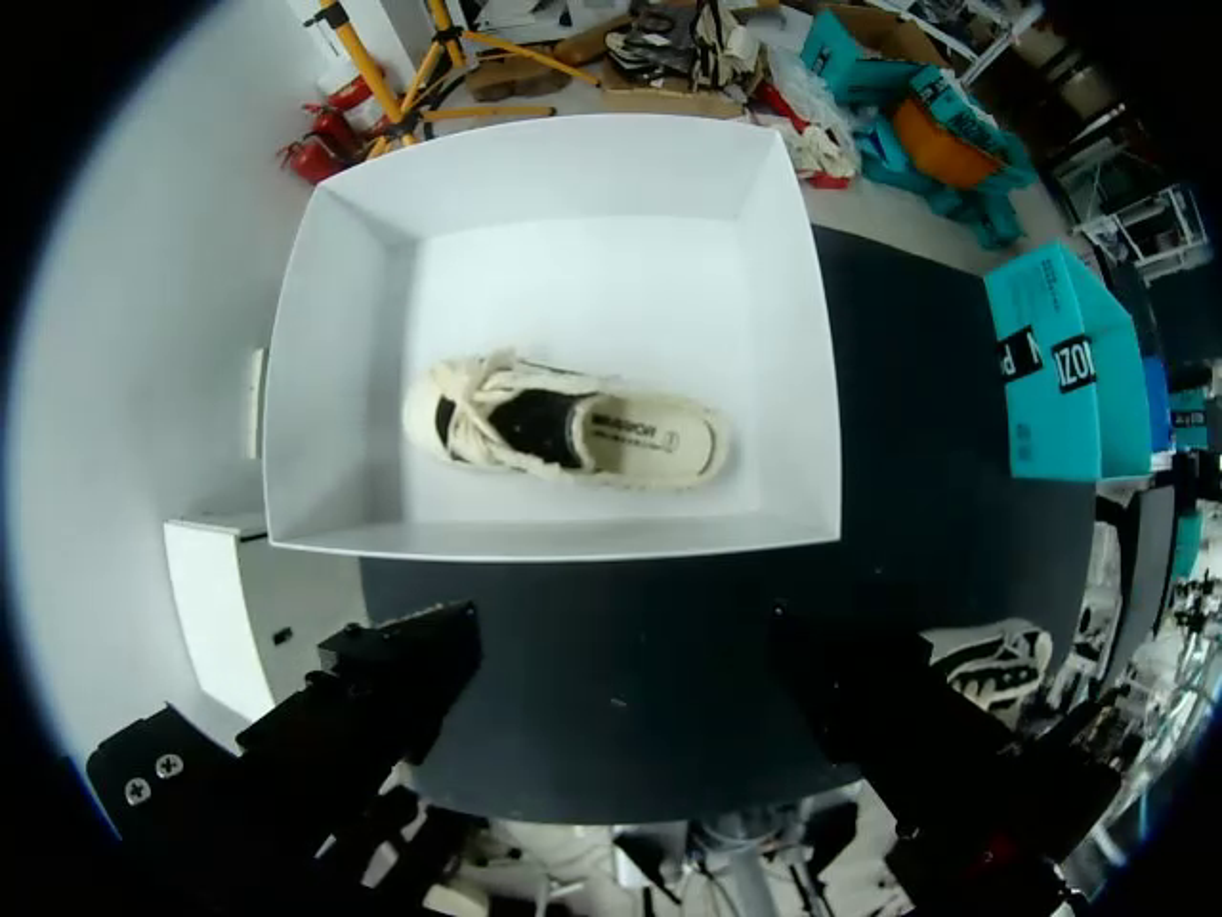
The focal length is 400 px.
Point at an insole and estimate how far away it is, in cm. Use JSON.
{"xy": [638, 438], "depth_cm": 31.7}
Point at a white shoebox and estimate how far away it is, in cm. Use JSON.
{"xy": [631, 247], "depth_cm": 33.8}
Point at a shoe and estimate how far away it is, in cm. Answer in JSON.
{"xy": [499, 411], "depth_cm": 27.5}
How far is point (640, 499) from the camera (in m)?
0.339
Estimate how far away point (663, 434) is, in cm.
31.5
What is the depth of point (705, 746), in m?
0.347
